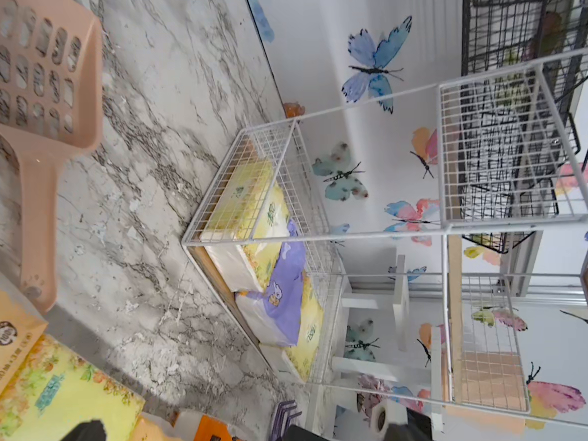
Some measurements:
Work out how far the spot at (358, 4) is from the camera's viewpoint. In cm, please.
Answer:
52.4 cm
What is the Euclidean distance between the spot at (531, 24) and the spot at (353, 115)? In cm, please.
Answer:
24.8 cm
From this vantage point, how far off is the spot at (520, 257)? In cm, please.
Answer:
77.9 cm
